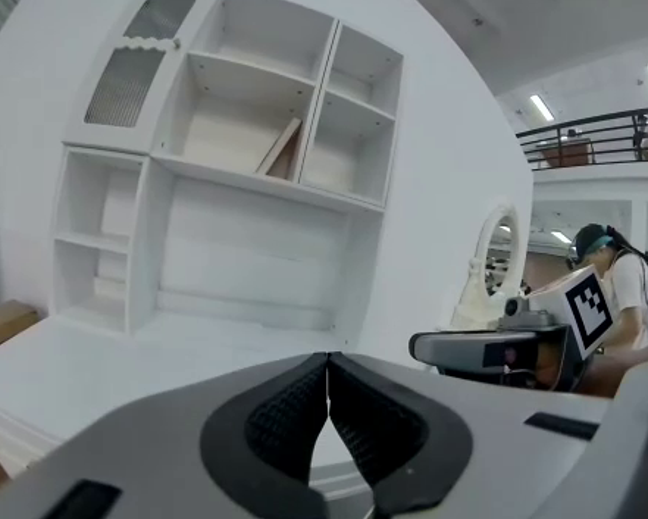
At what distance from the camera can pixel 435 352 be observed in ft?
0.518

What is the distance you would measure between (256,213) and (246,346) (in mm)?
468

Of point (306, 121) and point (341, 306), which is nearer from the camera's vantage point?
point (306, 121)

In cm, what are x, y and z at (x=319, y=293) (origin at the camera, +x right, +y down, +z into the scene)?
(-1.9, 14.3, 92.7)

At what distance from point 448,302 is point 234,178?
130.3 cm

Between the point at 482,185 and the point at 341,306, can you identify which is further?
the point at 482,185

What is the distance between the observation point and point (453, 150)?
3.465ft

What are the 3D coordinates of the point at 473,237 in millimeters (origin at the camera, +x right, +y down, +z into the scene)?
(945, -129, 1238)

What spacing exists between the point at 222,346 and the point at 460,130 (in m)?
1.578

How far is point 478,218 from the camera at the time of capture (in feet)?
4.040

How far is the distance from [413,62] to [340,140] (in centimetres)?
67.4

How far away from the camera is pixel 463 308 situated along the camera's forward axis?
1.251 meters

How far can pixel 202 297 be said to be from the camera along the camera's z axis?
30.23 inches

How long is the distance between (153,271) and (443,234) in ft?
4.330

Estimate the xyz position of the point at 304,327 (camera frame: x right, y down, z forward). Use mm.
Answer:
(-80, 284, 910)

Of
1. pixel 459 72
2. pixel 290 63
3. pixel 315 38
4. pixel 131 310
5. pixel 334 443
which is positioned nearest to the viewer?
pixel 334 443

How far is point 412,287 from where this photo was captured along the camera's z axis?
1081 millimetres

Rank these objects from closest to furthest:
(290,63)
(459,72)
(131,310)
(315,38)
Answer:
(131,310), (315,38), (290,63), (459,72)

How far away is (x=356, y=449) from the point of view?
3.21 inches

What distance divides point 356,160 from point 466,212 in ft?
2.572

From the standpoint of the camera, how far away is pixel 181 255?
0.733 metres

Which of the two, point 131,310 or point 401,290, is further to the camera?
point 401,290

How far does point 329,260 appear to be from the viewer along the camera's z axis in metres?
0.922
